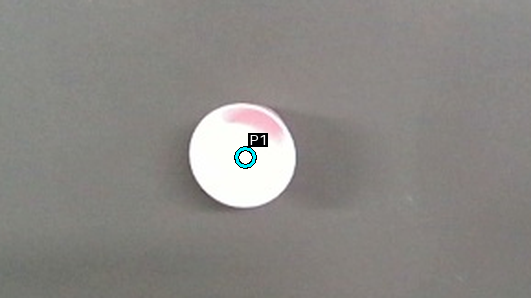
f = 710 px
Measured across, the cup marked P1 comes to 7.8 centimetres.
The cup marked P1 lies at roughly 53.3 centimetres from the camera.
